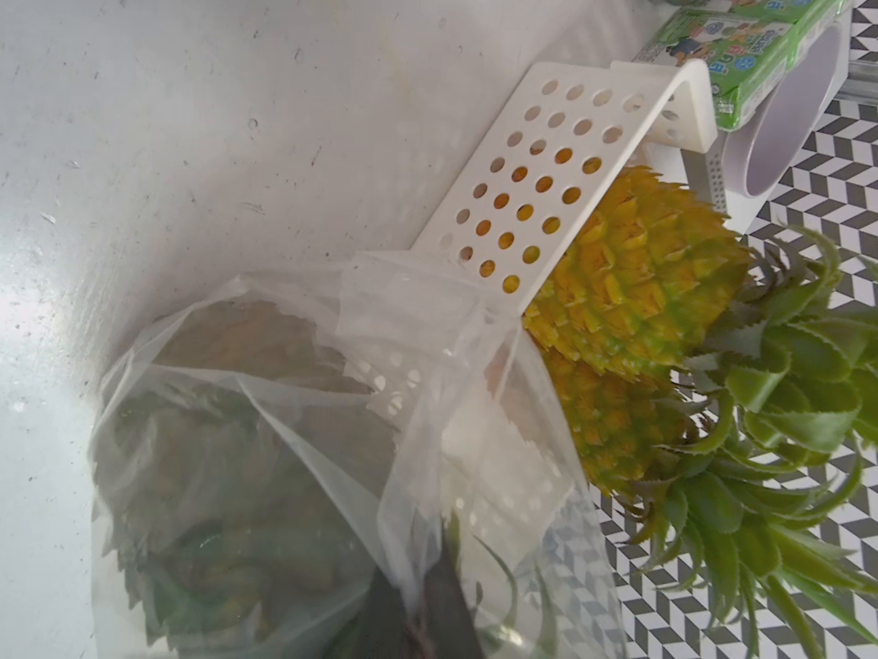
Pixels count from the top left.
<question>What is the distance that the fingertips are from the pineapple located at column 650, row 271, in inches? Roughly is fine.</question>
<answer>About 6 inches from the pineapple located at column 650, row 271.</answer>
